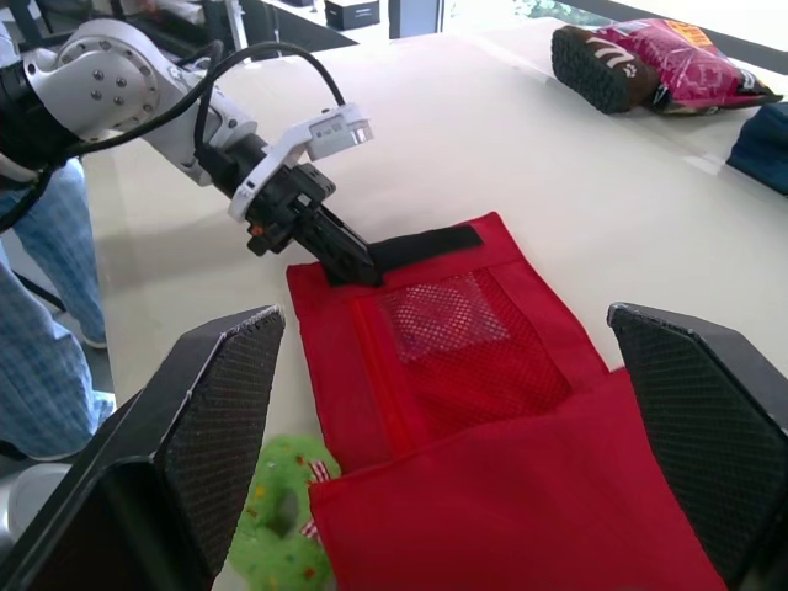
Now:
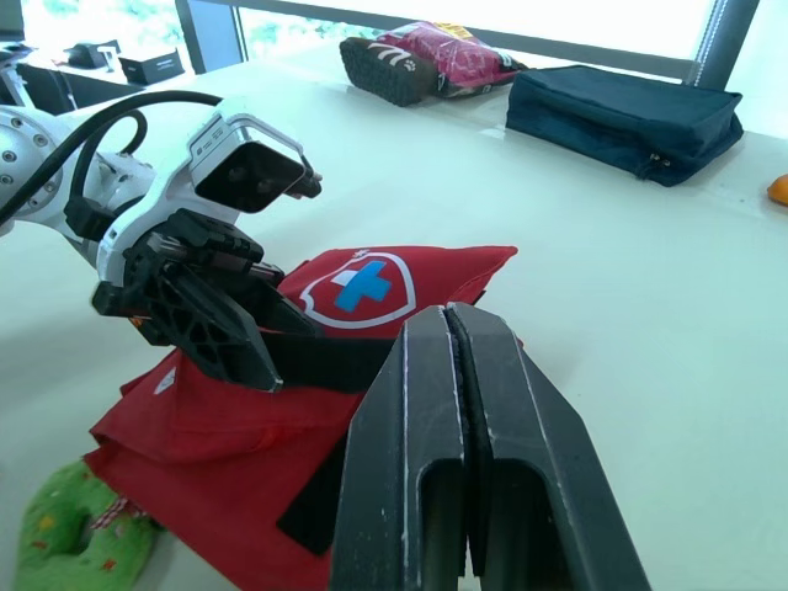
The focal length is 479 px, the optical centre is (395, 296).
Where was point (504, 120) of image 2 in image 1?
[725, 153]
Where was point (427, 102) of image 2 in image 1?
[636, 114]
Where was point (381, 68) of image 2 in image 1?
[595, 67]
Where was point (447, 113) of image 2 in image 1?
[655, 131]
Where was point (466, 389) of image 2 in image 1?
on the gripper
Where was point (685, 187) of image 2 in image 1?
out of view
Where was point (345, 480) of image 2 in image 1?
on the gripper
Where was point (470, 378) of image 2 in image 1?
on the gripper
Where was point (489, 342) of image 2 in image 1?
on the gripper
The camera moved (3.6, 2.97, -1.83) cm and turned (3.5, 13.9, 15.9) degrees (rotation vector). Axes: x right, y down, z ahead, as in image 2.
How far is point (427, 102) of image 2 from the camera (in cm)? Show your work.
In image 1: (636, 114)
Lens distortion: small
Corrected for the turn = (636, 114) rotated by (-3.5, -13.9, -15.9) degrees = (454, 120)
Shift in x = 454 - 427 = 27 px
Pixels from centre = 454 - 395 = 59 px
Depth = (focal length * move right - pixels from centre * move ahead) / shift = (479 * 3.6 - 59 * (-1.83)) / 27 = (1724.4 - (-107.97)) / 27 = 1832.37 / 27 = 67.9 cm
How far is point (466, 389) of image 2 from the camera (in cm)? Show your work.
In image 1: it moves with the camera, so can't triangulate
Depth ~ 7.0 cm
